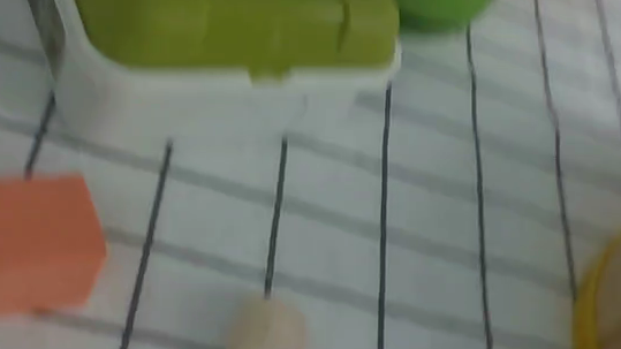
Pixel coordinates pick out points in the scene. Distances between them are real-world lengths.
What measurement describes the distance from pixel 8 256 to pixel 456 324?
200 mm

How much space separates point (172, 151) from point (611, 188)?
25.3 cm

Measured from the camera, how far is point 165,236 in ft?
1.356

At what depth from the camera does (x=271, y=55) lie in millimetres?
393

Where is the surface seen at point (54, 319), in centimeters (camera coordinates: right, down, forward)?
(-8.9, 5.1, 37.0)

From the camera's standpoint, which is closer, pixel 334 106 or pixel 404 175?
pixel 334 106

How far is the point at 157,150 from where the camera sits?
0.438 meters

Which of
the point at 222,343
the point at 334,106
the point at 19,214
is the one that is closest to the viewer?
the point at 19,214

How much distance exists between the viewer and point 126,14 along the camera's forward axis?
37.0 cm

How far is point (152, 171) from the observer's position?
0.432 metres

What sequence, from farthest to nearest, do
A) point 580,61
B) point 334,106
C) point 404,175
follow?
point 580,61
point 404,175
point 334,106

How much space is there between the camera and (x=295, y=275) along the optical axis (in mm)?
429

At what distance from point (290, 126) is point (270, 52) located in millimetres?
64

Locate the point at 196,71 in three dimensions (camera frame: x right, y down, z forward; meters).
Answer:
(-0.041, -0.037, 0.382)

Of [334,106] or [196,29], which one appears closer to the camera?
[196,29]

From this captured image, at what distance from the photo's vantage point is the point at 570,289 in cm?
49.5

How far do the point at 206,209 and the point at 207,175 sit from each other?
0.059 ft

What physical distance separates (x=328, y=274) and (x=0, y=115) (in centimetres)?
14.7

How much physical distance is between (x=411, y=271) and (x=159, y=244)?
116mm

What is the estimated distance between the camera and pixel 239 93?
1.302ft

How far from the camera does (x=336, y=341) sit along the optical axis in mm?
417

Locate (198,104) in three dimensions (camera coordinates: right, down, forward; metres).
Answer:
(-0.042, -0.027, 0.397)

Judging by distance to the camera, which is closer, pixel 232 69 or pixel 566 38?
pixel 232 69
